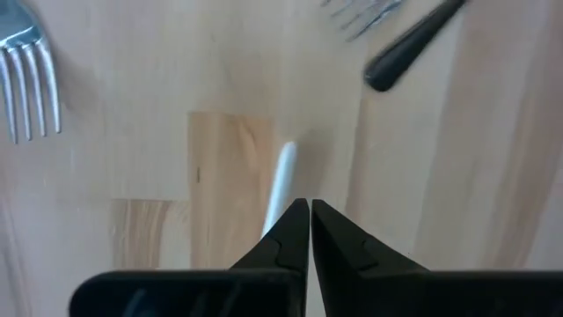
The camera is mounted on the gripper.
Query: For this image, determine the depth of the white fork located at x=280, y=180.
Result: 156 mm.
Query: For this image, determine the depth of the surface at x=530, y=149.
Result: 164 mm.
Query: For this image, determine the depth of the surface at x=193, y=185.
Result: 154 mm.
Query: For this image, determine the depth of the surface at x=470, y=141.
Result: 160 mm.
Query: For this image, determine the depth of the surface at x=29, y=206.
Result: 149 mm.
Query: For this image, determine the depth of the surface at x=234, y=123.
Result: 146 mm.
